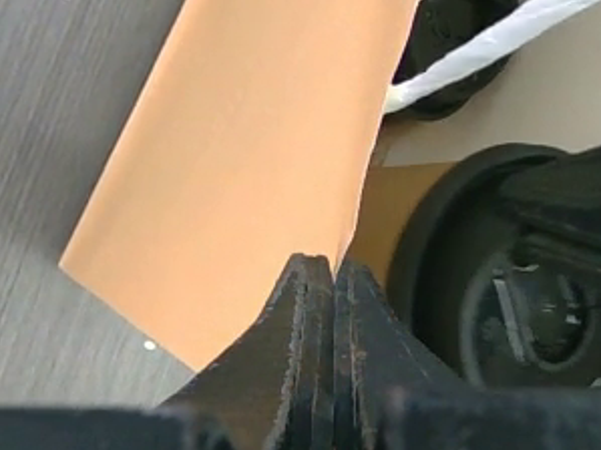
What's the range from the camera to pixel (431,213)? 8.0 inches
What's the range from the camera to pixel (199,386)? 3.5 inches
What's the range from the camera to pixel (485,195)? 8.0 inches
